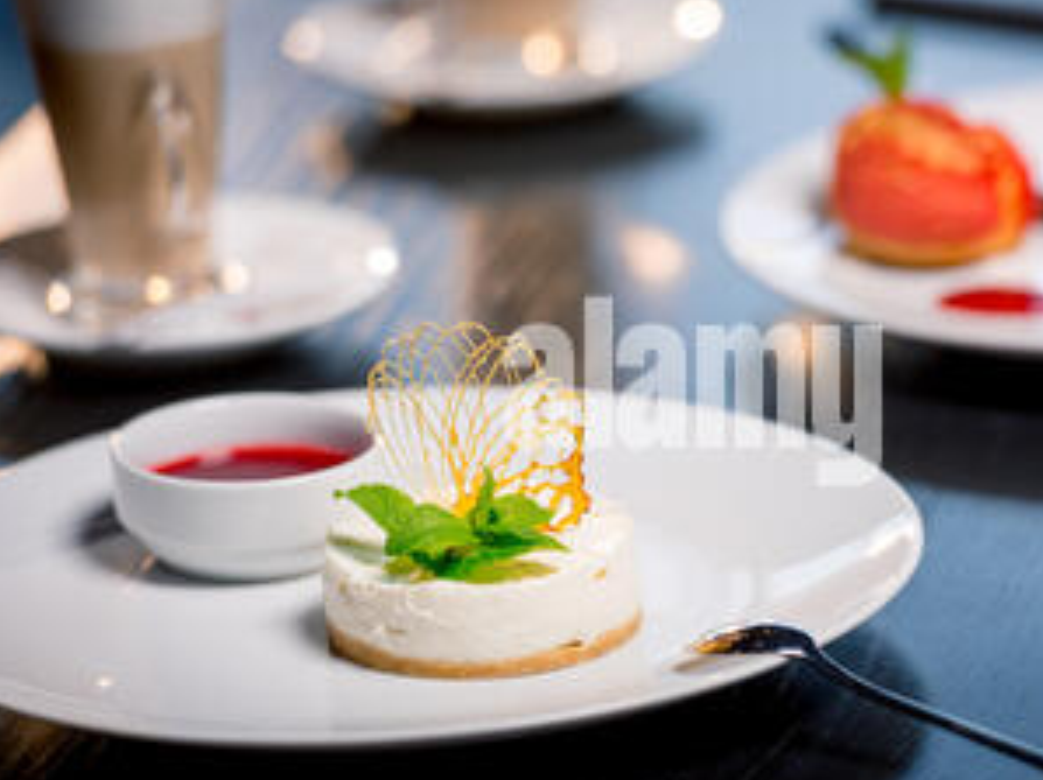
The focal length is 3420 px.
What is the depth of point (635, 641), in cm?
83.3
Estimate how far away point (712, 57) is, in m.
1.39
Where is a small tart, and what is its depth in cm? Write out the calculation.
Pixel: (484, 610)
Edges: (327, 613), (635, 596)
Size in the image = sqrt((635 - 327)^2 + (613 - 596)^2) = 308 px
Actual size ≈ 7.4 cm
Depth = focal length * actual size / size in the image = 3420 * 7.4 / 308 = 82.2 cm
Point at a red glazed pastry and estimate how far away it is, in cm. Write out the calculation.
Pixel: (925, 180)
Edges: (848, 120), (1013, 246)
Size in the image = sqrt((1013 - 848)^2 + (246 - 120)^2) = 208 px
Actual size ≈ 6.6 cm
Depth = focal length * actual size / size in the image = 3420 * 6.6 / 208 = 108.5 cm
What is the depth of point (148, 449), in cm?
90.0
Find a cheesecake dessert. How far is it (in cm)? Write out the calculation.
Pixel: (477, 522)
Edges: (453, 330), (495, 676)
Size in the image = sqrt((495 - 453)^2 + (676 - 330)^2) = 349 px
Actual size ≈ 8.4 cm
Depth = focal length * actual size / size in the image = 3420 * 8.4 / 349 = 82.3 cm
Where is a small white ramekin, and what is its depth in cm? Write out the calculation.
Pixel: (232, 505)
Edges: (113, 498), (358, 470)
Size in the image = sqrt((358 - 113)^2 + (498 - 470)^2) = 247 px
Actual size ≈ 6.2 cm
Depth = focal length * actual size / size in the image = 3420 * 6.2 / 247 = 85.8 cm
